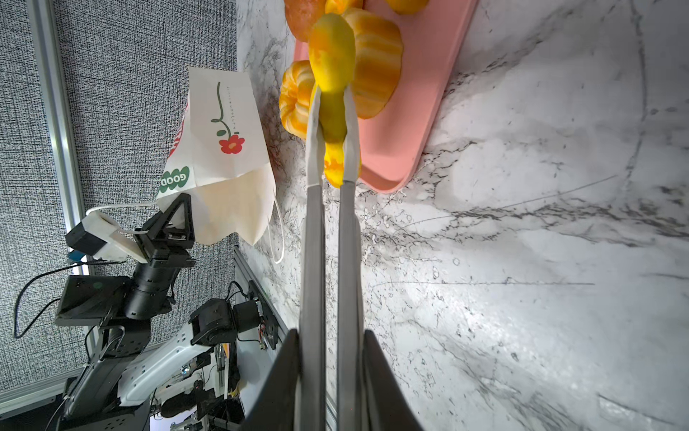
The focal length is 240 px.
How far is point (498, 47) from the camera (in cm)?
15.8
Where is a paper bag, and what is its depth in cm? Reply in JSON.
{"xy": [219, 163], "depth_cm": 35.6}
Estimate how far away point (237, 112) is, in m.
0.409
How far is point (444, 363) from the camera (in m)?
0.206
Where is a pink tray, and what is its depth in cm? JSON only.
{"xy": [393, 135], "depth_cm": 23.2}
